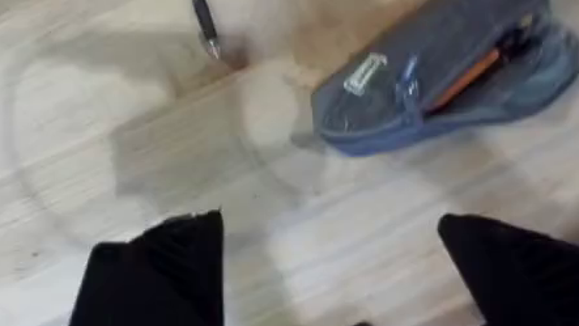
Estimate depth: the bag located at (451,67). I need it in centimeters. 38.1 cm.
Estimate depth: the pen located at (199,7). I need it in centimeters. 41.1 cm.
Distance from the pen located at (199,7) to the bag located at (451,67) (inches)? About 8.4 in, straight-line.
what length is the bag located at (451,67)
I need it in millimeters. Best guess, 231 mm.
